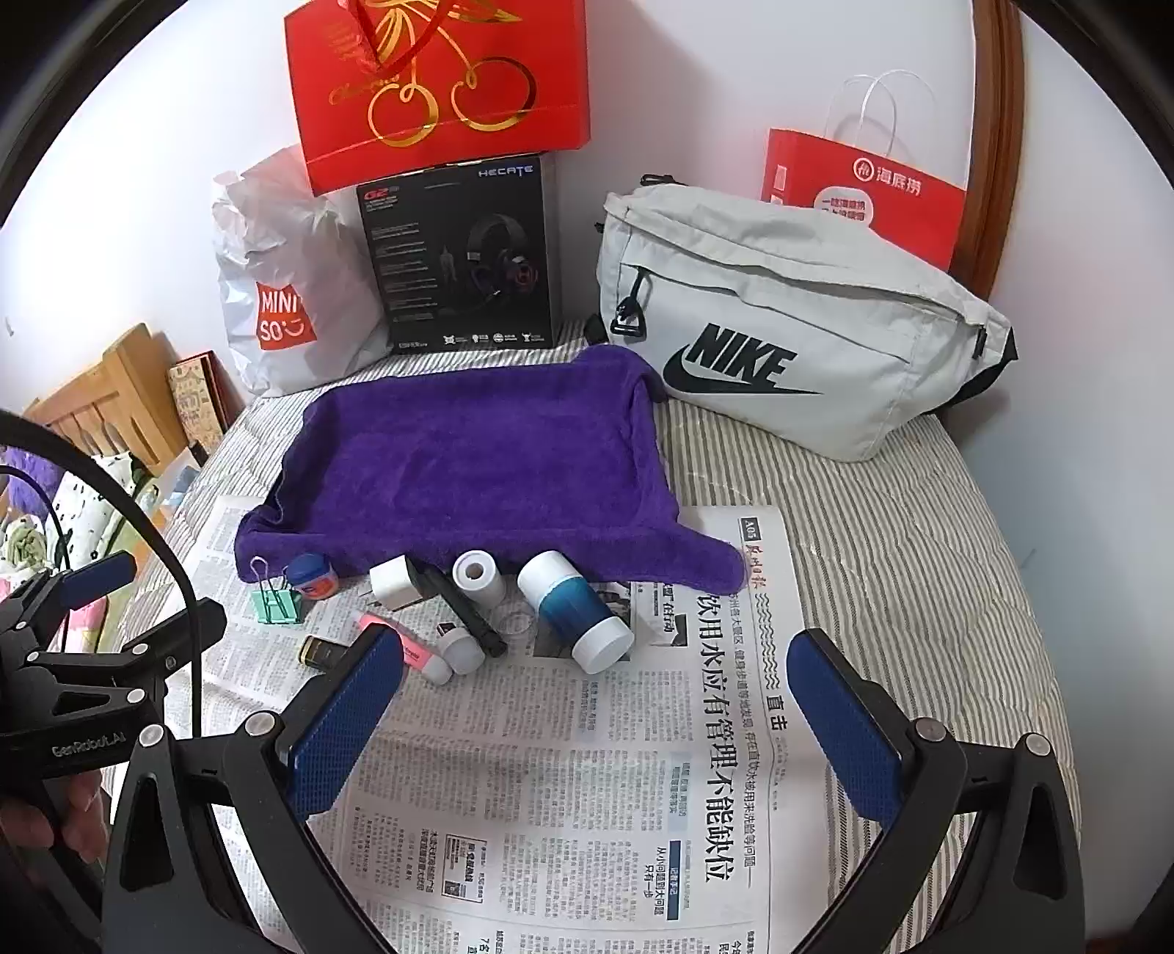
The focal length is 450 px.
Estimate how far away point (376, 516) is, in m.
0.342
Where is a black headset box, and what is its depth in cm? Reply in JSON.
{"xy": [462, 240], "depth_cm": 41.3}
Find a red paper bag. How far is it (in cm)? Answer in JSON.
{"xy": [915, 210], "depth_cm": 32.9}
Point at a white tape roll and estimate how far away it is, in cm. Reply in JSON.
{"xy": [475, 571], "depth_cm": 28.5}
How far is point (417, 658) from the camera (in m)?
0.254
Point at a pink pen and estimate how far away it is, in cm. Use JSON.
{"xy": [417, 657], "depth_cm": 25.5}
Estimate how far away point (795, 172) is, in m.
0.334
